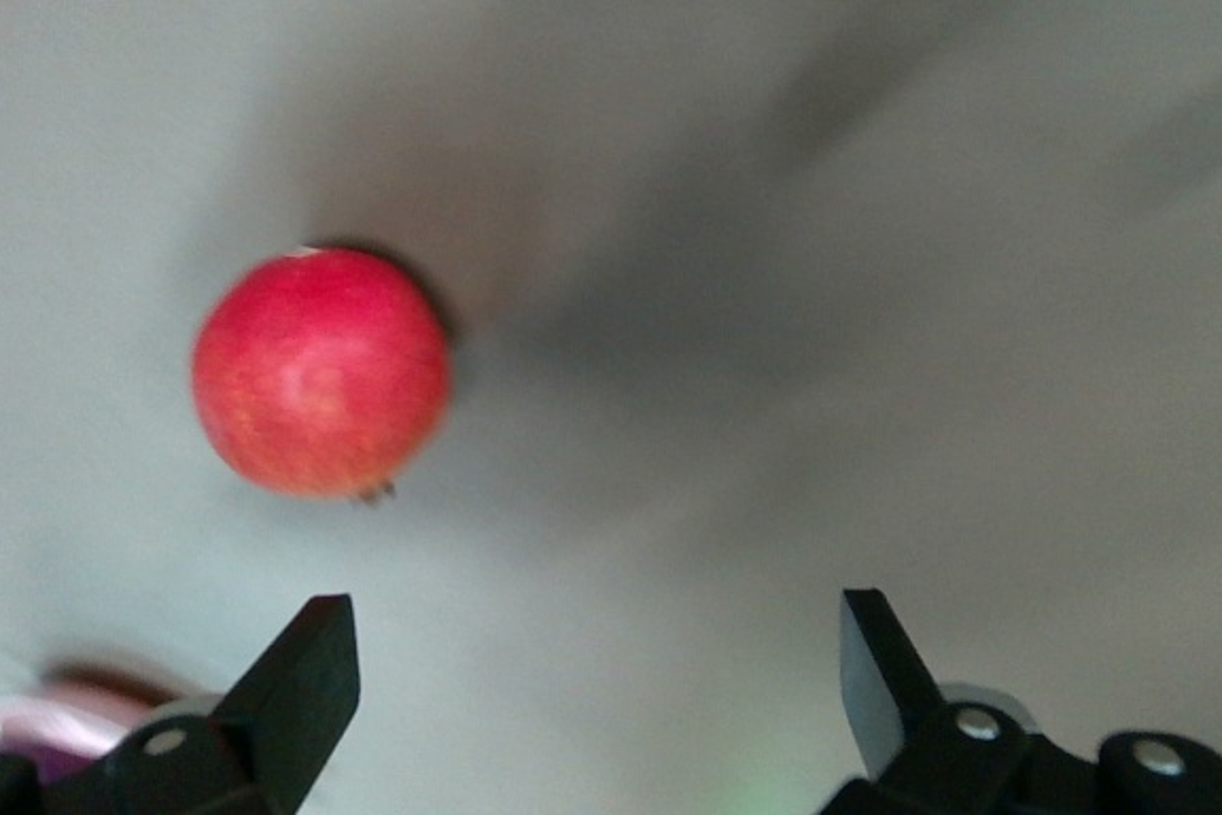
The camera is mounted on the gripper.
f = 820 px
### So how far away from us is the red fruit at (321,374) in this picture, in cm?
Approximately 23.9 centimeters.

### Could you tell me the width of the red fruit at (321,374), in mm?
Approximately 77 millimeters.

